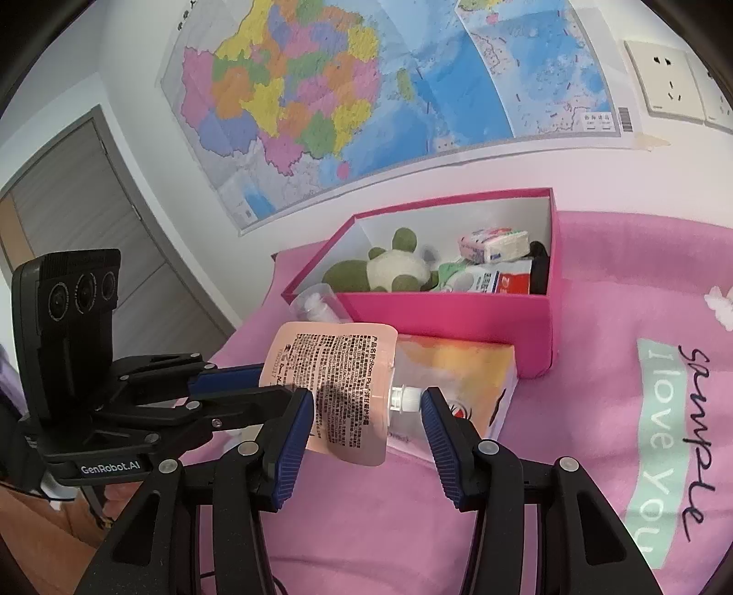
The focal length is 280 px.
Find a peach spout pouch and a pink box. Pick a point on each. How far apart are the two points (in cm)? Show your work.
Peach spout pouch: pixel (339, 366), depth: about 13.5 cm
Pink box: pixel (435, 315), depth: about 20.9 cm
Difference across the image: about 7.0 cm
Depth difference = 20.9 - 13.5 = 7.4 cm
Total distance = sqrt(difference across the image^2 + depth difference^2) = sqrt(7.0^2 + 7.4^2) = 10.2 cm
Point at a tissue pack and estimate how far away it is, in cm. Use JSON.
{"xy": [458, 366], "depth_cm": 18.8}
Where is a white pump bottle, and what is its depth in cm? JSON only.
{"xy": [316, 304], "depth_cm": 23.6}
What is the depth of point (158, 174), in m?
0.85
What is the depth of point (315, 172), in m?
0.45
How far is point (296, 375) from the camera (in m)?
0.14
